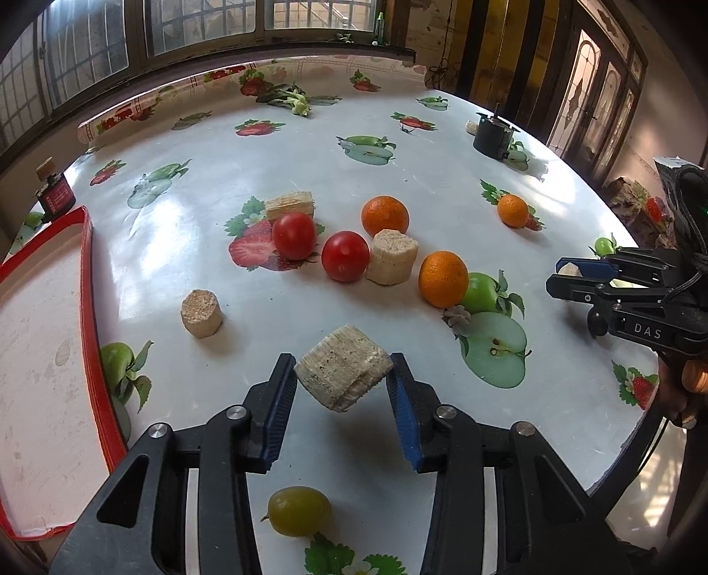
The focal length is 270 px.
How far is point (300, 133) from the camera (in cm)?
33.1
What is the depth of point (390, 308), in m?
0.171
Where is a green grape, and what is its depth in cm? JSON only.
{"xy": [300, 511], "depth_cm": 8.3}
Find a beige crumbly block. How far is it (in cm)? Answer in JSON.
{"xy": [343, 376], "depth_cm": 9.8}
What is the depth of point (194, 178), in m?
0.257
